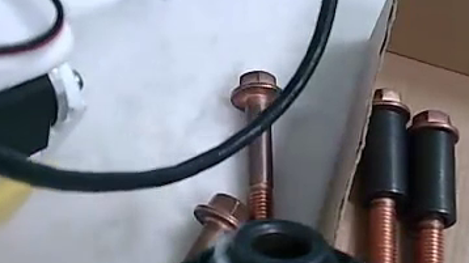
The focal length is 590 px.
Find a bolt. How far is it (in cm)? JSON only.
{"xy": [434, 138], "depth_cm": 21.9}
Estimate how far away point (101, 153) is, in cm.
21.3
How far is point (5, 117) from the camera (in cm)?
12.1
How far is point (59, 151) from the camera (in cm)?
21.0
